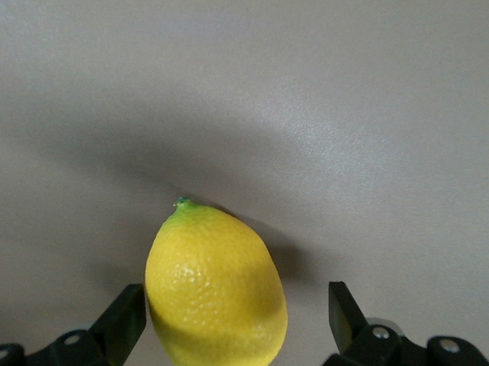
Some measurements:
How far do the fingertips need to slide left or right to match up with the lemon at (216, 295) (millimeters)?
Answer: Left by 7 millimetres.
